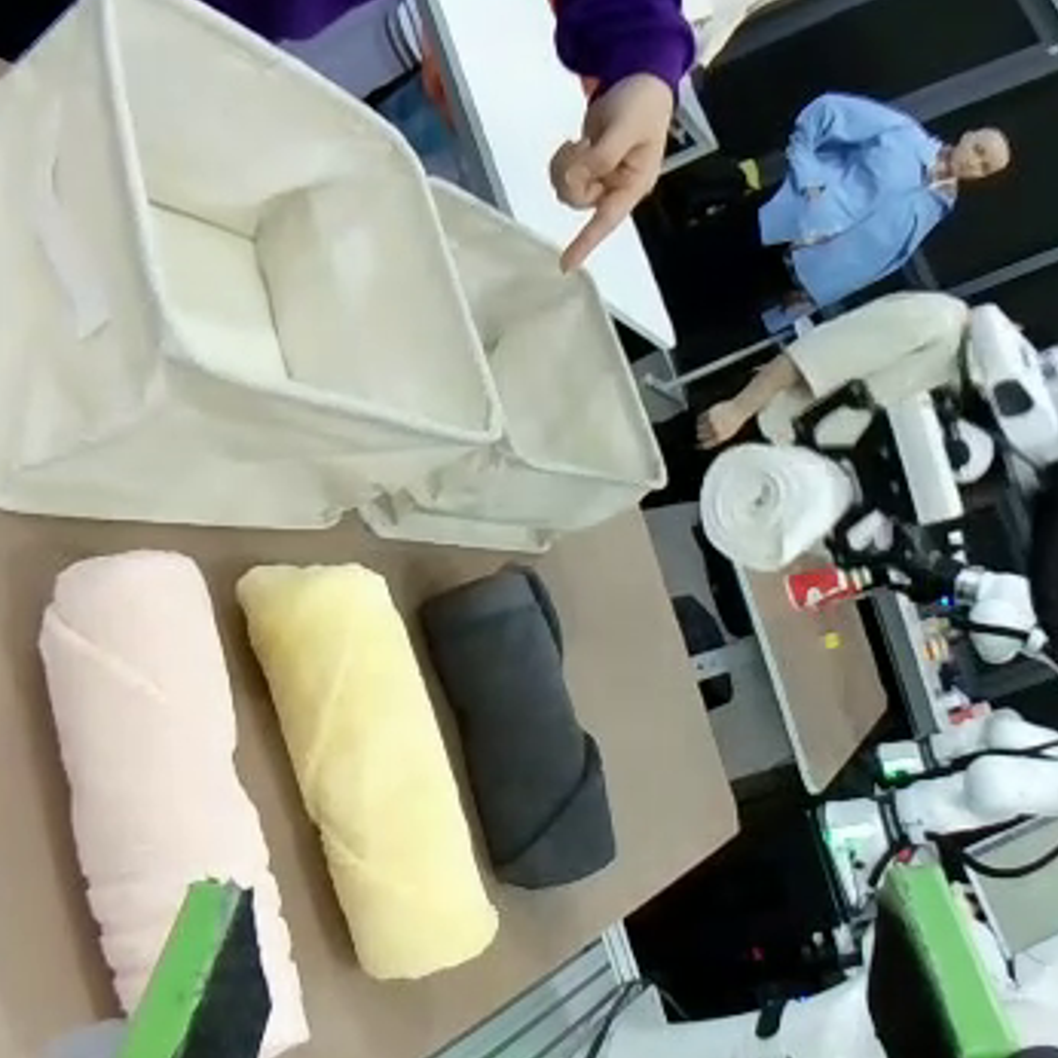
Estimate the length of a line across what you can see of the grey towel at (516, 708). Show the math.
Physical size ≈ 20.2 cm
Opposite edges: (480, 582), (566, 882)
Apparent size = sqrt((566 - 480)^2 + (882 - 582)^2) = 312 px
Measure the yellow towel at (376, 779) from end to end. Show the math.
Physical size ≈ 21.1 cm
Opposite edges: (307, 571), (440, 968)
Apparent size = sqrt((440 - 307)^2 + (968 - 571)^2) = 419 px
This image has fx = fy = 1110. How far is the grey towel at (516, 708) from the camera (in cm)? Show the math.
Depth = focal length * physical size / apparent size = 1110 * 20.2 / 312 = 71.9 cm
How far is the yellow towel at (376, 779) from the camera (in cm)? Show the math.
Depth = focal length * physical size / apparent size = 1110 * 21.1 / 419 = 55.9 cm
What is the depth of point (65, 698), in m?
0.417
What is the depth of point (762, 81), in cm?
444.5
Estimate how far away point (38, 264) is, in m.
0.429
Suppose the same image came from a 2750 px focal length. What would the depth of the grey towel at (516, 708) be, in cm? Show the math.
Depth = focal length * physical size / apparent size = 2750 * 20.2 / 312 = 178.0 cm
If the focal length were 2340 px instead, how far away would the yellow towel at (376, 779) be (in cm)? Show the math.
Depth = focal length * physical size / apparent size = 2340 * 21.1 / 419 = 117.8 cm
